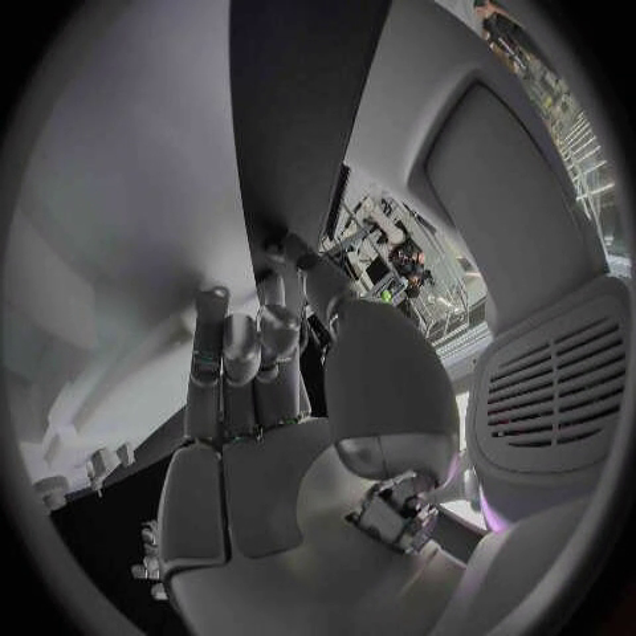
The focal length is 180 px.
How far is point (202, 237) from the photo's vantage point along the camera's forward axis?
61mm

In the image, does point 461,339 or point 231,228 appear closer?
point 231,228

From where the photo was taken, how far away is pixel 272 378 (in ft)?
0.303

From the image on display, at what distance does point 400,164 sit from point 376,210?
7.327ft

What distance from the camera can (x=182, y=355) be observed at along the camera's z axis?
0.109 meters

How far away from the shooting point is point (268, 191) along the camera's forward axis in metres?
0.074

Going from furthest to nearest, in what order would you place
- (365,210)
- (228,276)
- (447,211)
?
(365,210), (447,211), (228,276)

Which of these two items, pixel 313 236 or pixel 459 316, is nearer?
pixel 313 236

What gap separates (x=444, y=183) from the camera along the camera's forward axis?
0.166m

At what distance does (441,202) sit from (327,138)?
197 mm

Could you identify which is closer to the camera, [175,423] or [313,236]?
[313,236]

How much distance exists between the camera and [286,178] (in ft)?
0.245

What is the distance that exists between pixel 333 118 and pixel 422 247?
3038mm

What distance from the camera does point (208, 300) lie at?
0.084 metres

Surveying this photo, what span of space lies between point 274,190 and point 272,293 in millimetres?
66

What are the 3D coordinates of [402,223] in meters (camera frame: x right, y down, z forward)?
(1.299, -1.113, 2.314)

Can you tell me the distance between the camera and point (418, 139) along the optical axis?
128 mm

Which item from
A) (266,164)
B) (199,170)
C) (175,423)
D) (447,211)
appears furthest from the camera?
(175,423)

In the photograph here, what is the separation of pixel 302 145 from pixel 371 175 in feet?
0.505

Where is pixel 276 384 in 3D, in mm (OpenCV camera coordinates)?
(-20, 29, 92)

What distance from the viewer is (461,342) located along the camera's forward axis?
239.9 centimetres

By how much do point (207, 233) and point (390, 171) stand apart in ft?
0.636

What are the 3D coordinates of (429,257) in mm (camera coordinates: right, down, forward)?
(1896, -781, 2504)
